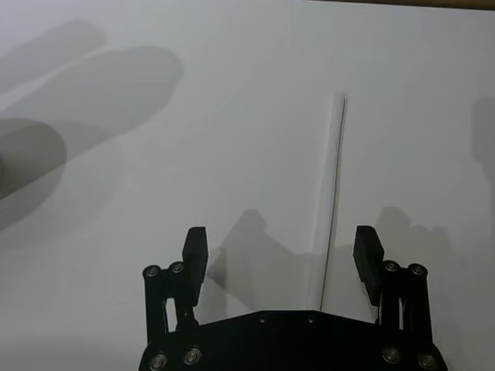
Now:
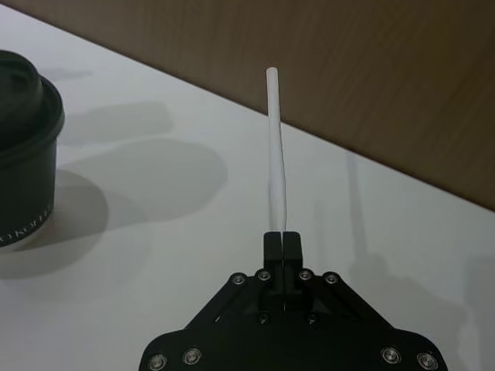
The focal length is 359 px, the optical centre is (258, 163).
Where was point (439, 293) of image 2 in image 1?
[454, 156]
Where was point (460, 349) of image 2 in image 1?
[488, 202]
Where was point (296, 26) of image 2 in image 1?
out of view
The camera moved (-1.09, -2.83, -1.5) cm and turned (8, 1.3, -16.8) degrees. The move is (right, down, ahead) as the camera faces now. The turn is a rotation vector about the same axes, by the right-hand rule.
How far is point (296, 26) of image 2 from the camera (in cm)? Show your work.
Match in image 1: out of view, so can't triangulate
Depth by eye ≈ 35.5 cm
